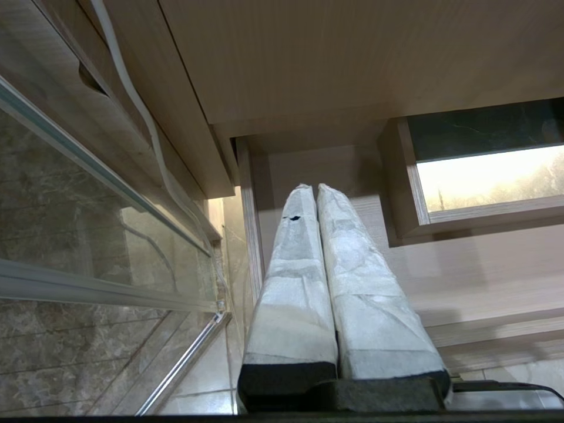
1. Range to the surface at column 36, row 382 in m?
Roughly 0.820 m
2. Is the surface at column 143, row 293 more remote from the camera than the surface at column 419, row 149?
Nope
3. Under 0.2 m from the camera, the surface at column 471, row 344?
Nope
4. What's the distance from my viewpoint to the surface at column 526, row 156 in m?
Roughly 0.787 m
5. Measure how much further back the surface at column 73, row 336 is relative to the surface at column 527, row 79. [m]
Roughly 0.340 m
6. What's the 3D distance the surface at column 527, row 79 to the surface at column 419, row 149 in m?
Roughly 0.292 m
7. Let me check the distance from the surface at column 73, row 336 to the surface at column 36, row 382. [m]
Roughly 0.119 m
